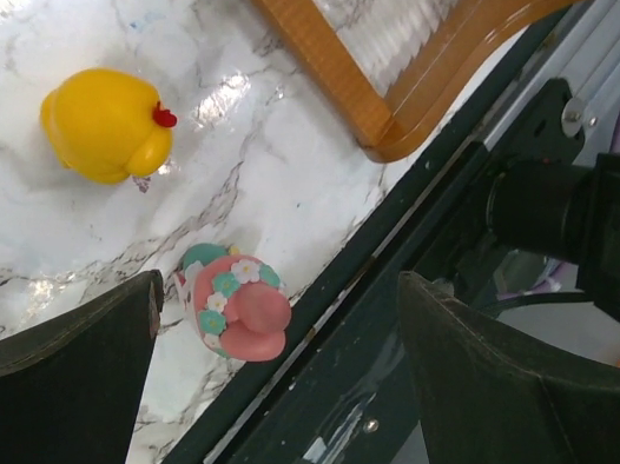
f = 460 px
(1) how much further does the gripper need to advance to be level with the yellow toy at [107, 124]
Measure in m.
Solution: Around 0.032 meters forward.
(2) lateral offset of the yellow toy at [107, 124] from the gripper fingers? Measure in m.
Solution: Estimate: 0.052 meters left.
